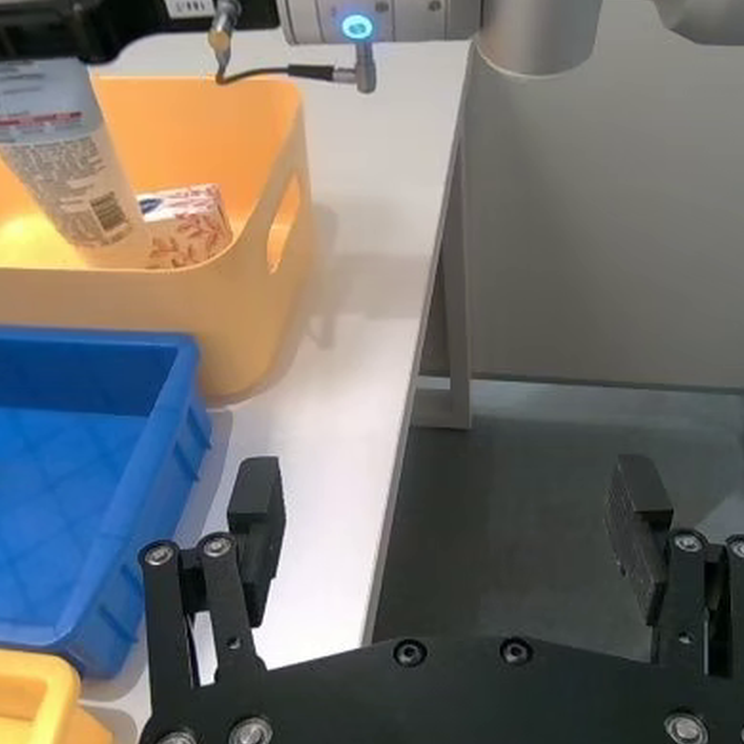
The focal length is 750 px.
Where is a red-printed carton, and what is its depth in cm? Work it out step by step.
Location: (186, 224)
Edges: (150, 232), (227, 220)
Span in pixels = √((227 − 150)² + (232 − 220)²) = 78 px
Physical span ≈ 4.9 cm
Depth = focal length × physical span / span in pixels = 750 × 4.9 / 78 = 47.1 cm
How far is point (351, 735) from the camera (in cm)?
11.5
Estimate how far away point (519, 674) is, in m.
0.12
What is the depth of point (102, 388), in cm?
44.0
